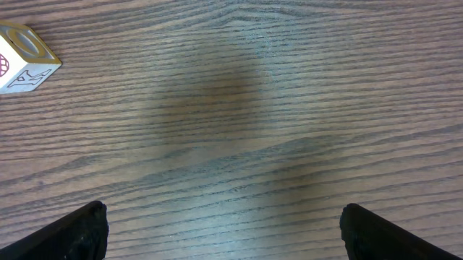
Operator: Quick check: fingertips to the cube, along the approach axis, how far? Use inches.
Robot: About 2.4 inches along the axis.
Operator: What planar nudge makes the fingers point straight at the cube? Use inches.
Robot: You'd go 4.4 inches left and 2.0 inches up.
